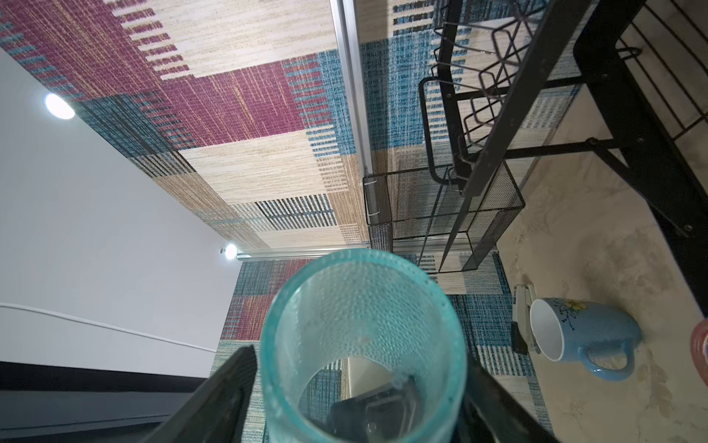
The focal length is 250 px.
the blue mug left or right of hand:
right
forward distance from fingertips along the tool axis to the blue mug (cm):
18.5
